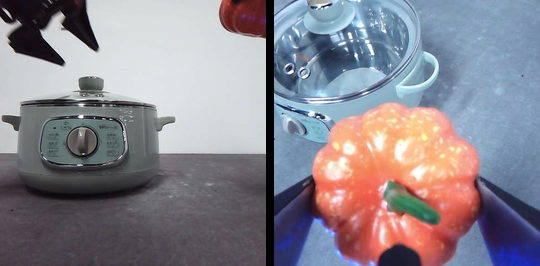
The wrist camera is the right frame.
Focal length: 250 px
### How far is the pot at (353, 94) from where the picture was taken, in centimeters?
29.8 cm

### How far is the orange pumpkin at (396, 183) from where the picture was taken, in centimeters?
9.8 cm

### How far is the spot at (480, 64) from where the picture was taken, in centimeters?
50.1 cm

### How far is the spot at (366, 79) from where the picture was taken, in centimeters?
47.4 cm

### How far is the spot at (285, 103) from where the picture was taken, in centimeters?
31.2 cm

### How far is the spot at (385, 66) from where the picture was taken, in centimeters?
47.0 cm

